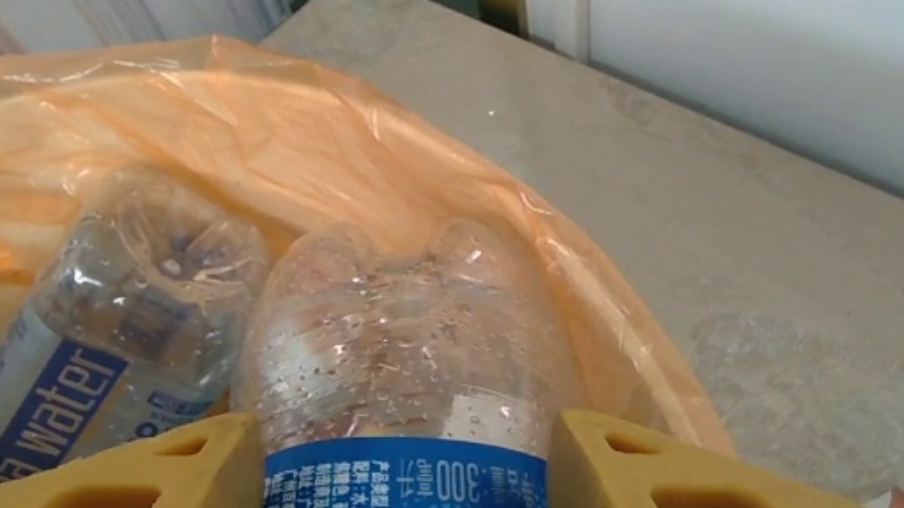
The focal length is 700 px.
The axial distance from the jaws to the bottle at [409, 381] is 0.3 in.
